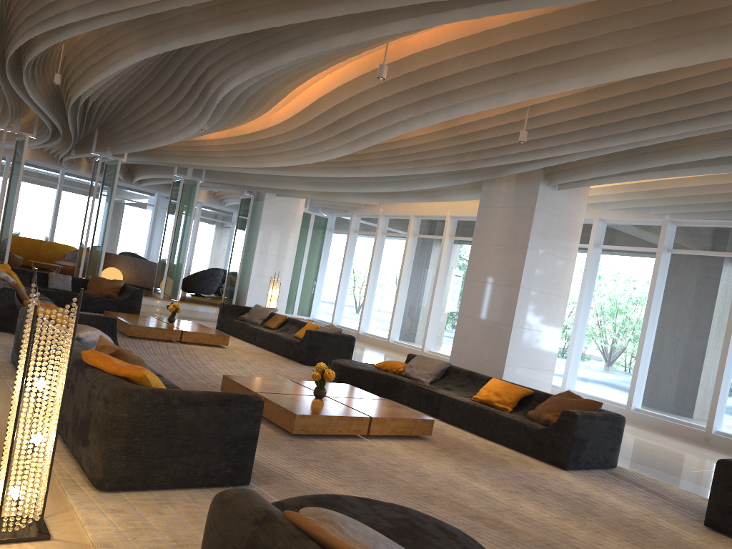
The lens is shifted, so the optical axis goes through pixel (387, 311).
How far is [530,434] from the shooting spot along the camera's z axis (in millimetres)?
6485

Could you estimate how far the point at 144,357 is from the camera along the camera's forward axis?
809 cm

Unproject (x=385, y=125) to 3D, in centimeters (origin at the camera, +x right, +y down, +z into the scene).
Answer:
(-3, -249, 849)

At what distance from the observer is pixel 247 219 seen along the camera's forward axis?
57.6 feet

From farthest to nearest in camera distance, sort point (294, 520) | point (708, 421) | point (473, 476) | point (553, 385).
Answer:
point (553, 385) > point (708, 421) > point (473, 476) > point (294, 520)

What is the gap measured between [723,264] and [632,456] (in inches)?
168

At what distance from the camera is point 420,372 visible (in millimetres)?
8441

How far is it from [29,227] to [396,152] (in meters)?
15.6

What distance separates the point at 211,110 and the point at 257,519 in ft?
27.8

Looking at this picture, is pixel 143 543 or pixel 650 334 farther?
pixel 650 334

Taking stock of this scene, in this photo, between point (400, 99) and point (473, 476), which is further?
point (400, 99)

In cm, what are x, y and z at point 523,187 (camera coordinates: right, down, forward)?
(216, -197, 1011)

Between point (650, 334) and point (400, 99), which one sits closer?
point (400, 99)

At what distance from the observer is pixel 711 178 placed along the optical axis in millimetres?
9289

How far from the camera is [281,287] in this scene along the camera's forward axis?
18.1 metres

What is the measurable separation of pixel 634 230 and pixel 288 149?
6.48 meters

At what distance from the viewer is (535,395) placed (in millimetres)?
7398

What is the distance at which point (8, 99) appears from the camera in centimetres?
1131

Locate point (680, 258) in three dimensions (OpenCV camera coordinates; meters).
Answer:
(4.94, -0.89, 10.69)

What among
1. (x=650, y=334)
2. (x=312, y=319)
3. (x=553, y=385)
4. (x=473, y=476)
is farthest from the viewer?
(x=312, y=319)

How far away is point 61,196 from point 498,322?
57.1 ft

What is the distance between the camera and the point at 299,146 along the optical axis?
1134 centimetres

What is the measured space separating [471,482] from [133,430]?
270 centimetres
